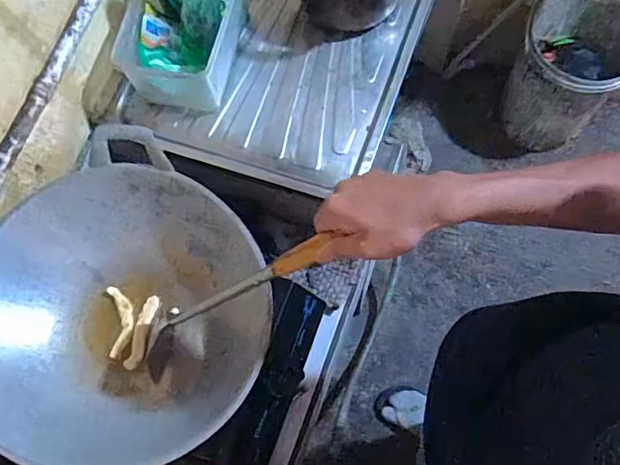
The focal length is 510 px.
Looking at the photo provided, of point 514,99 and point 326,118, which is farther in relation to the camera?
point 514,99

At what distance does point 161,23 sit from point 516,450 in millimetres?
783

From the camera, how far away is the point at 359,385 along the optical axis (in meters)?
1.370

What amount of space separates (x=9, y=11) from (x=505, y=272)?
126.7cm

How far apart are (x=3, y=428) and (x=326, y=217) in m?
0.452

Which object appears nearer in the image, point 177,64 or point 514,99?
point 177,64

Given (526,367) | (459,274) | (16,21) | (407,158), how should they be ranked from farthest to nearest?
(459,274), (407,158), (16,21), (526,367)

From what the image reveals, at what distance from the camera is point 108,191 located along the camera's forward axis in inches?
28.58

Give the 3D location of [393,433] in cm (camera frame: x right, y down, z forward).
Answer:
(22.1, 53.2, 131.0)

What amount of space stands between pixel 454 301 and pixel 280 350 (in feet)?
2.588

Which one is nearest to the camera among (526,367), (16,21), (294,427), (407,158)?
(526,367)

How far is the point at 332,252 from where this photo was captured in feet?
1.557

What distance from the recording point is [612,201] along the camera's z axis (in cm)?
43.8

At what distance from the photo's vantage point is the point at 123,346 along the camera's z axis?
713 millimetres

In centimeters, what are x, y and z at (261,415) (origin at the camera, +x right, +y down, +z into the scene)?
(-7.3, 27.9, 77.1)

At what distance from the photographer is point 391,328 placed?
4.630 feet

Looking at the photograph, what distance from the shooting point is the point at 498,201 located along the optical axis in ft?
1.391

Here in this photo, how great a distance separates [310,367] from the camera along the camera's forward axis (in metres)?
0.825

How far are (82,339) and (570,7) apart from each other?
4.792ft

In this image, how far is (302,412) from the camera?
2.675ft

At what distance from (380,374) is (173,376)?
32.01 inches

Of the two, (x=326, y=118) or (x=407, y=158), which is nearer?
(x=326, y=118)

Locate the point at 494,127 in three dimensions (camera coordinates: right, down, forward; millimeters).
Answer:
(580, -324, 1598)
